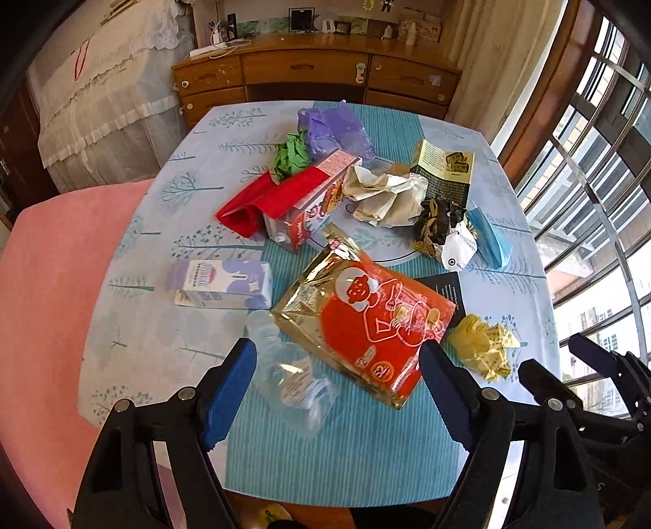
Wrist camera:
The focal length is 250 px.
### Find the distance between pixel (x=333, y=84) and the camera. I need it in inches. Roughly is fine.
Roughly 29 in.

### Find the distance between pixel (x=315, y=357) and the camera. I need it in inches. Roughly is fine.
Roughly 9 in.

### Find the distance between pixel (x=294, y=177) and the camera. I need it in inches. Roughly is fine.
Roughly 9 in.

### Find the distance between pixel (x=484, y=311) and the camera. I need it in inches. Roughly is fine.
Roughly 10 in.

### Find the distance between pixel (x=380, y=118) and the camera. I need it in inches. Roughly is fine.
Roughly 16 in.

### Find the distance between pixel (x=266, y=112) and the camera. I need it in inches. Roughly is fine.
Roughly 16 in.

